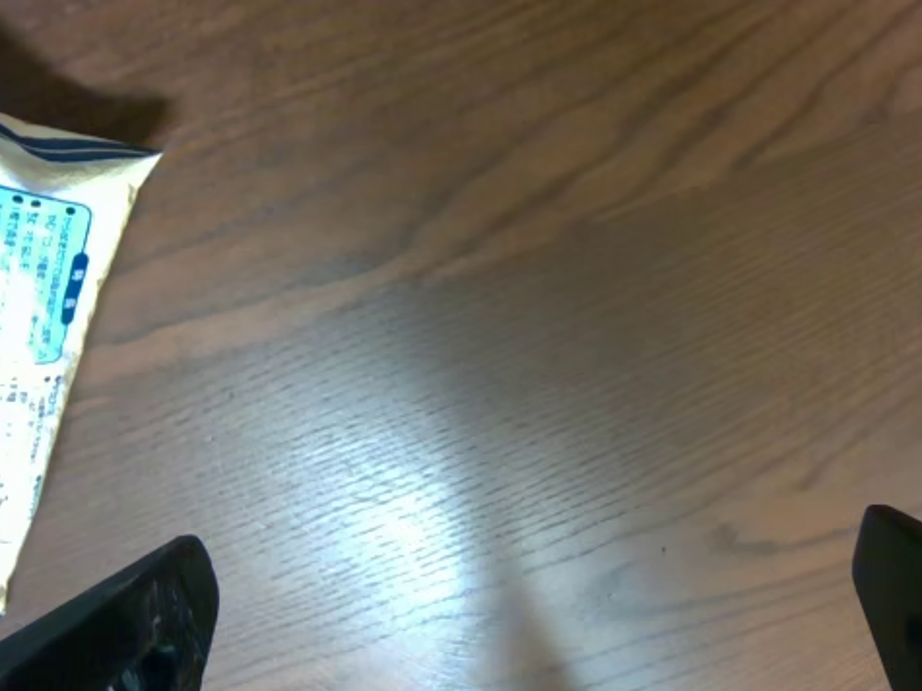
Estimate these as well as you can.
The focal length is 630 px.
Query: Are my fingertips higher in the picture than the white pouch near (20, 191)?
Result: No.
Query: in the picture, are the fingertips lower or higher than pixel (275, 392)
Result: Lower.
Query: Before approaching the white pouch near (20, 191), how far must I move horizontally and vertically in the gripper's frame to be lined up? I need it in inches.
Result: Left: 6.2in / up: 1.4in.
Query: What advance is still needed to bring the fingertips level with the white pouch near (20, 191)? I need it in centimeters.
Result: ~12.5cm.
